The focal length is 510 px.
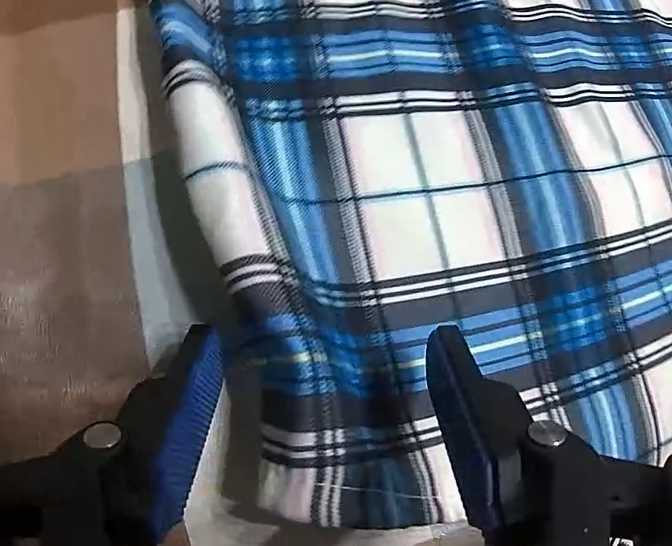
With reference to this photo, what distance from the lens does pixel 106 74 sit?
0.508 feet

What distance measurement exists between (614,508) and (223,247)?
4.18 inches

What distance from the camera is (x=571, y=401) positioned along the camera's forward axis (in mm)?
146

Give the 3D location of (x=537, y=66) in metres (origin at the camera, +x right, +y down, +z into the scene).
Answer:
(0.079, -0.078, 0.174)

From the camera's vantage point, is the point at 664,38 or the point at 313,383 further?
the point at 664,38

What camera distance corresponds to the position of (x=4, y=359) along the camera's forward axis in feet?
0.418

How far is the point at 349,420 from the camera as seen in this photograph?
5.21 inches

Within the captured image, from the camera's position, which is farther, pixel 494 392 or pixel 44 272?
pixel 44 272

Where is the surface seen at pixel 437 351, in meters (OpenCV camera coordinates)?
(0.023, 0.018, 0.113)

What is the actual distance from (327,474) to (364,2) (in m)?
0.157

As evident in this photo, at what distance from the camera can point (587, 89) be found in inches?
6.92

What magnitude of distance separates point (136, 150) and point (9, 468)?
0.359 ft

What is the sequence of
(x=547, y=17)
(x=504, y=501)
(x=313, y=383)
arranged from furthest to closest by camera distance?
(x=547, y=17), (x=313, y=383), (x=504, y=501)

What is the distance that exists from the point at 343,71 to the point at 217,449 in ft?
0.410

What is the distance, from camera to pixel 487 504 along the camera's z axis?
0.073m

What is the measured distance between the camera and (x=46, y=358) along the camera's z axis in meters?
0.130

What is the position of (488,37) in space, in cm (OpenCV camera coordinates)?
(5.8, -8.7, 16.8)

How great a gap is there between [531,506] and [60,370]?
126 millimetres

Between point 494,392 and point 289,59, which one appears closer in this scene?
point 494,392

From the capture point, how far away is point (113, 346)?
0.135 metres

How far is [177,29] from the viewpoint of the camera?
0.142 meters

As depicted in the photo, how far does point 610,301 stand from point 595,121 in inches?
2.80

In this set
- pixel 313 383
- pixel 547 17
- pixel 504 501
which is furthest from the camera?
pixel 547 17
